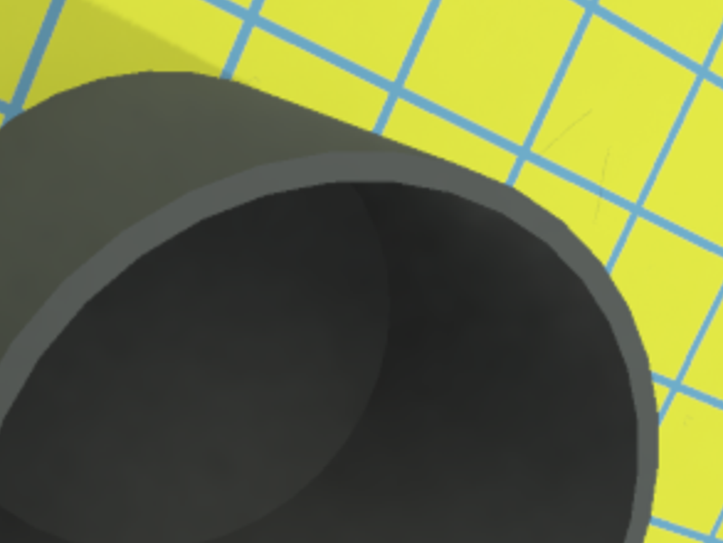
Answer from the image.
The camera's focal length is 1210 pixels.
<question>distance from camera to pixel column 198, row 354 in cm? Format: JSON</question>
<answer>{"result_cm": 20.1}</answer>
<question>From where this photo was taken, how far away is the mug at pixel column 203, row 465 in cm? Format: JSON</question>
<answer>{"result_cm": 20.7}</answer>
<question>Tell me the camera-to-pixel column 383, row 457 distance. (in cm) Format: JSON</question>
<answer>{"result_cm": 20.4}</answer>
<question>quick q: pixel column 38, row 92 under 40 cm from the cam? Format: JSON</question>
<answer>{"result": true}</answer>
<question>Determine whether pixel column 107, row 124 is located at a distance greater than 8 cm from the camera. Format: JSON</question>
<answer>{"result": true}</answer>
